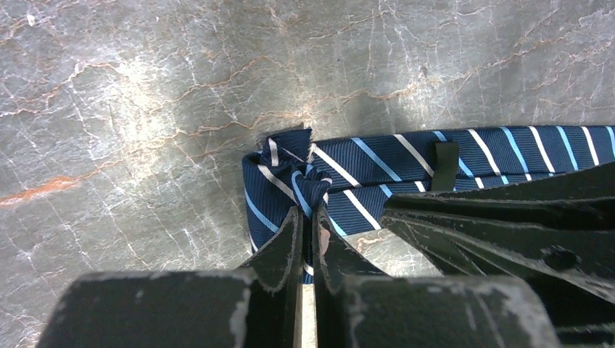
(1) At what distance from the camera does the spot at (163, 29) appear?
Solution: 12.9 cm
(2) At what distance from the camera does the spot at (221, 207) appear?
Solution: 16.1 cm
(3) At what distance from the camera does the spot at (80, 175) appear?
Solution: 13.6 cm
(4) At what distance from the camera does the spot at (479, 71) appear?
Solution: 18.4 cm
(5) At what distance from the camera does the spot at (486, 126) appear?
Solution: 19.9 cm
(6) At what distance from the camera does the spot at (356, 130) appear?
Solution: 17.1 cm
